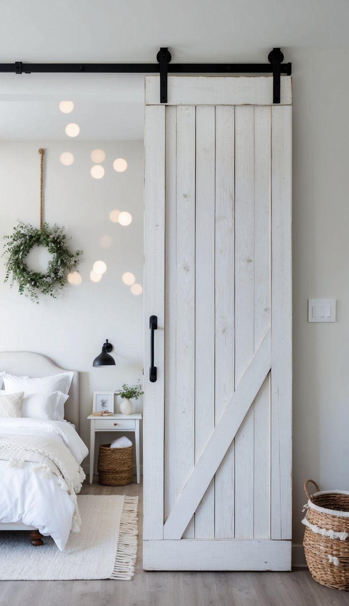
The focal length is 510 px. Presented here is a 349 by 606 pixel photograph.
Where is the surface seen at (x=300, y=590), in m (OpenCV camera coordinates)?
(0.57, 1.30, 2.31)

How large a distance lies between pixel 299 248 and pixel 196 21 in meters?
1.21

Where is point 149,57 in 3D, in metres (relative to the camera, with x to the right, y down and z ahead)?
(-0.13, -1.28, 2.67)

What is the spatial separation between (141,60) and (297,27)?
802mm

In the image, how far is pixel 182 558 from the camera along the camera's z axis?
2484 mm

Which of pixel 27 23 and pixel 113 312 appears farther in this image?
pixel 113 312

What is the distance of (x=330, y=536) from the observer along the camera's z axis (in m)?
2.27

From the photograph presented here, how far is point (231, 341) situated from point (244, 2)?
1.57 metres

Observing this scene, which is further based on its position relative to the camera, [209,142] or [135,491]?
[135,491]

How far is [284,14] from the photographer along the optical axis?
2.40m

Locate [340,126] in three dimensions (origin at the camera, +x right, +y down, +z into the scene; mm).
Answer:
(859, -914, 2646)

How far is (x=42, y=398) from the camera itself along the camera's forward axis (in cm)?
399

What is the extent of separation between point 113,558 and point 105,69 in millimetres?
2567

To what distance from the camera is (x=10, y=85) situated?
282 centimetres

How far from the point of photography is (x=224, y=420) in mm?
2512

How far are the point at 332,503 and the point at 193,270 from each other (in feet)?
4.42

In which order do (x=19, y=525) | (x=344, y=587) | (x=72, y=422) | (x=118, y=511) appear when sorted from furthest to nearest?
(x=72, y=422) → (x=118, y=511) → (x=19, y=525) → (x=344, y=587)

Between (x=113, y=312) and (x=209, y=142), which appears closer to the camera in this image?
(x=209, y=142)

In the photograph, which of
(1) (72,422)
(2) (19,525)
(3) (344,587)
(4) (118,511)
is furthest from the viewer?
(1) (72,422)

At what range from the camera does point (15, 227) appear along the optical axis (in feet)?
14.7

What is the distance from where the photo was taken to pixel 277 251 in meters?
2.54

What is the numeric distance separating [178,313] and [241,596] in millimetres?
1303

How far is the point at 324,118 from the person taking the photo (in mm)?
2650
